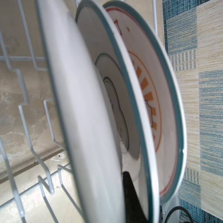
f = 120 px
**Pixel (180,49) — depth in cm? Round it. Number only.**
48

**From the camera, how far is pixel (171,49) in cm? Round it. Number only.**
50

**what depth is pixel (208,201) at
[cm] Round it. Number only.**
56

